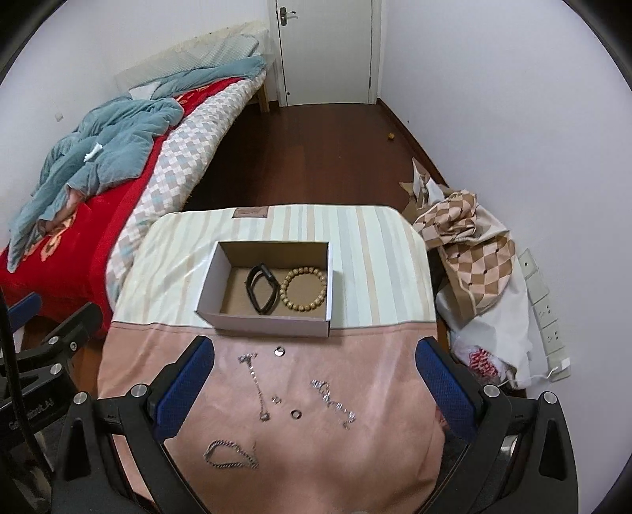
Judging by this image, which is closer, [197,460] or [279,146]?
[197,460]

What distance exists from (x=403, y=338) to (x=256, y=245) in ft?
0.842

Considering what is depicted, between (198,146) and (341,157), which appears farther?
(341,157)

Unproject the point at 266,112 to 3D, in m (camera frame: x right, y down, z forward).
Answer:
(-0.432, -1.420, 1.859)

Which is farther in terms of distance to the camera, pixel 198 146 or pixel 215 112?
pixel 215 112

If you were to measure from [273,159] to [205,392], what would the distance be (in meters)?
1.366

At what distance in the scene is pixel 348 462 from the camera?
237 millimetres

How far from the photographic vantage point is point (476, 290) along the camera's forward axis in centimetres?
58.8

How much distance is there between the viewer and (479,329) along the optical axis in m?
0.594

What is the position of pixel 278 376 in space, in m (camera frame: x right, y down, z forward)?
(-0.049, 0.147, 0.308)

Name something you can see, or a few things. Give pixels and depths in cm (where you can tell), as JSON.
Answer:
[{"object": "beaded bracelet", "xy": [304, 289]}, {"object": "shut white door", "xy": [328, 51]}, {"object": "thin necklace", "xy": [256, 385]}, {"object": "sparkly chain", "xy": [333, 403]}, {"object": "black band", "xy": [258, 289]}, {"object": "open cardboard box", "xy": [213, 276], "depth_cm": 33.9}]

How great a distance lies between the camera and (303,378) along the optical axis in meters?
0.305

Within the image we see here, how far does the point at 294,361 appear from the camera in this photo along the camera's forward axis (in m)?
0.320

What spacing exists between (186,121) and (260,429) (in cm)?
105.5

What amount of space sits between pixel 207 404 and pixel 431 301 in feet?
1.244

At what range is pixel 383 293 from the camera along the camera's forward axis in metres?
0.371

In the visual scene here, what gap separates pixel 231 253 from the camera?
0.375 metres

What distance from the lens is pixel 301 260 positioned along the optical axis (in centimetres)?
38.0
